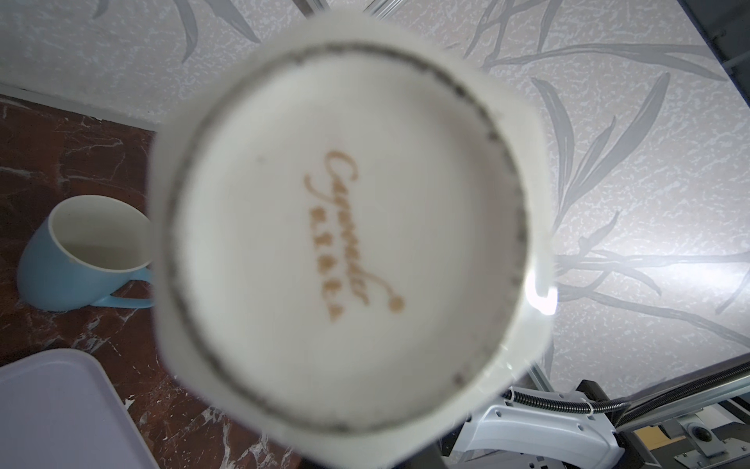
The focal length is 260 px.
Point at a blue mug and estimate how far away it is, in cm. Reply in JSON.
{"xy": [63, 262], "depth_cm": 22.5}
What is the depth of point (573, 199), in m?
0.59
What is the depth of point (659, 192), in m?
0.55
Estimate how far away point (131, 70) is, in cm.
44.2
